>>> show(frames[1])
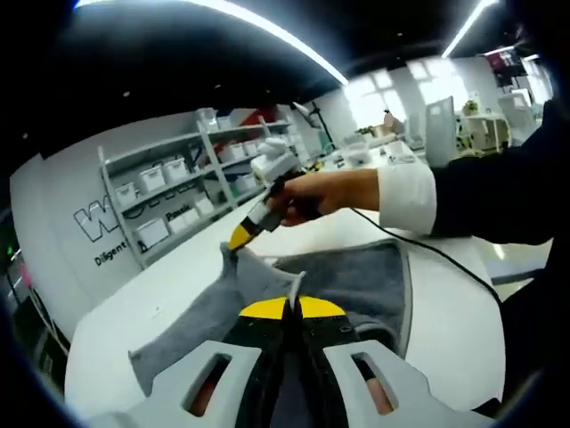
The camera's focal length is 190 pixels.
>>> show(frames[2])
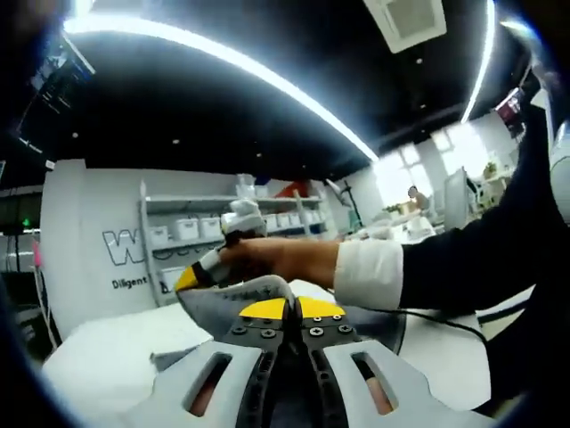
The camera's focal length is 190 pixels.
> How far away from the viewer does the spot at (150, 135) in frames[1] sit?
About 2.21 metres.
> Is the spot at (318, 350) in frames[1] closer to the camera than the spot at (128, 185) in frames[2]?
Yes.
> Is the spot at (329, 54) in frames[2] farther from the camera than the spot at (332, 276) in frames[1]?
Yes.
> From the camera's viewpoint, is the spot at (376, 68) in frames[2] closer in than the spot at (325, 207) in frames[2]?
Yes.
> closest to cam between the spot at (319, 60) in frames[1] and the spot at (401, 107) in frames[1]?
The spot at (319, 60) in frames[1].
